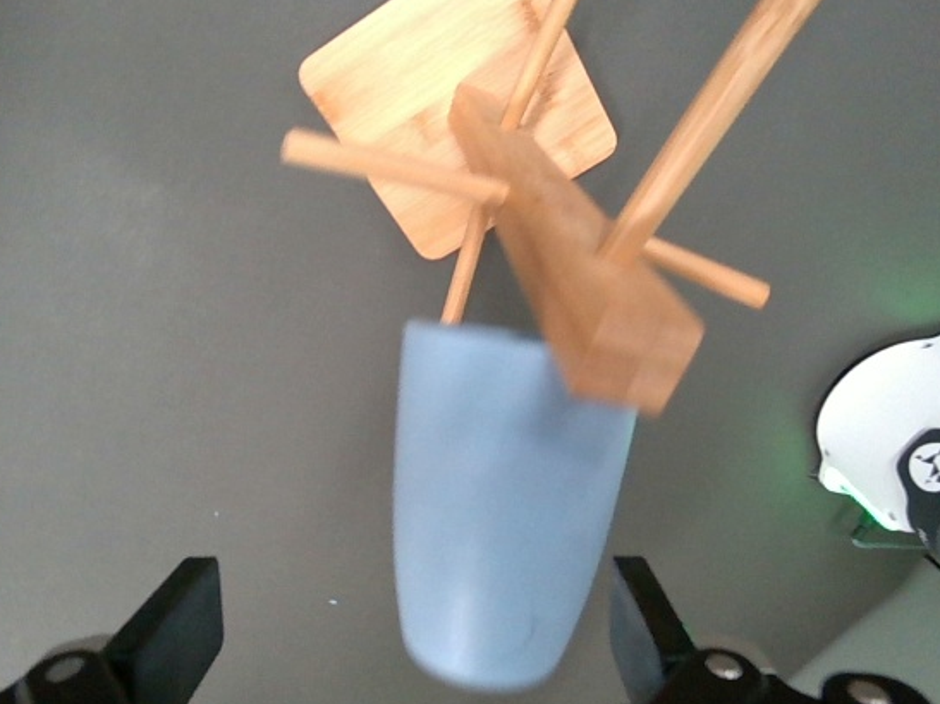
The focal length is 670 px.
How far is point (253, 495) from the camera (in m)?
0.595
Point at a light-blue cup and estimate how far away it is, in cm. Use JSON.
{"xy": [507, 464], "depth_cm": 18.8}
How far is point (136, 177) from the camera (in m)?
0.452
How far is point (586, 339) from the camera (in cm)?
15.6
